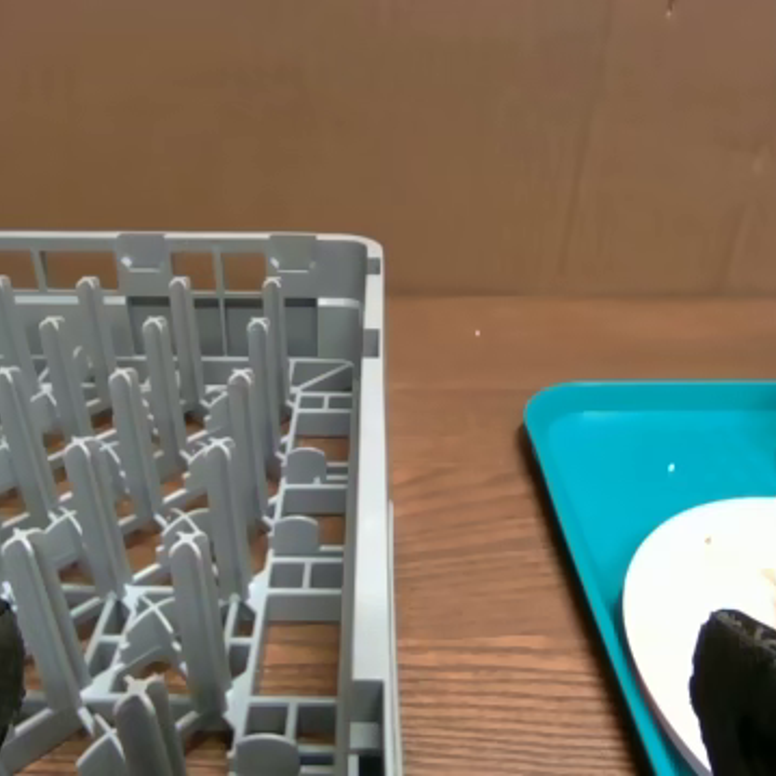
Is the rack @ (100, 474) still farther away than 80 millimeters along the line the tool tip is pointing?

Yes.

Work out how far left or right the rack @ (100, 474) is from the claw. [mm]

Left 100 millimeters.

How far away from the viewer does the teal tray @ (586, 517) sit (mm)?

About 360 millimeters.

How far left or right should I steer the arm to line up with the teal tray @ (586, 517) (mm)?

Right 116 millimeters.

